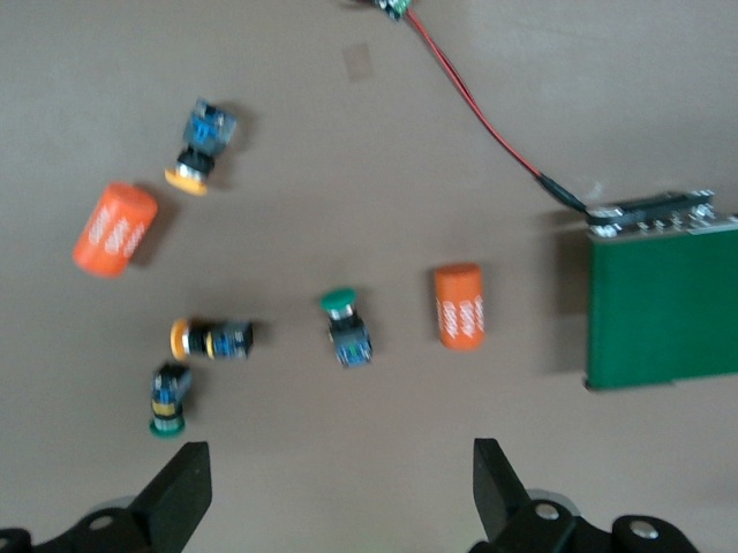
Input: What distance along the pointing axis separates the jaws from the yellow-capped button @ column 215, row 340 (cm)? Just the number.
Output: 29.1
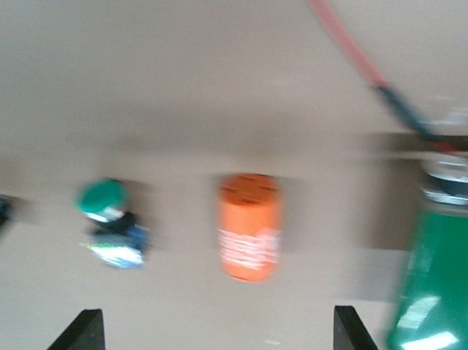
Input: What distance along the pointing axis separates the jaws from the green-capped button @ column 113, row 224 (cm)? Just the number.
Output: 16.1
